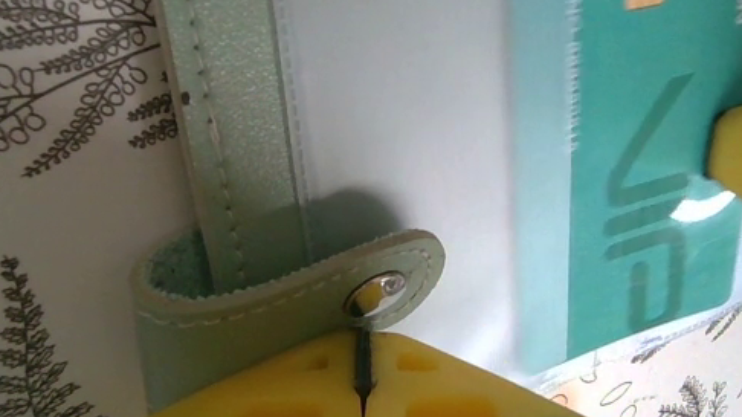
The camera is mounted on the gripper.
Question: Where's the card holder at [206, 54] relative to the claw, left or right?
a. right
b. left
Answer: b

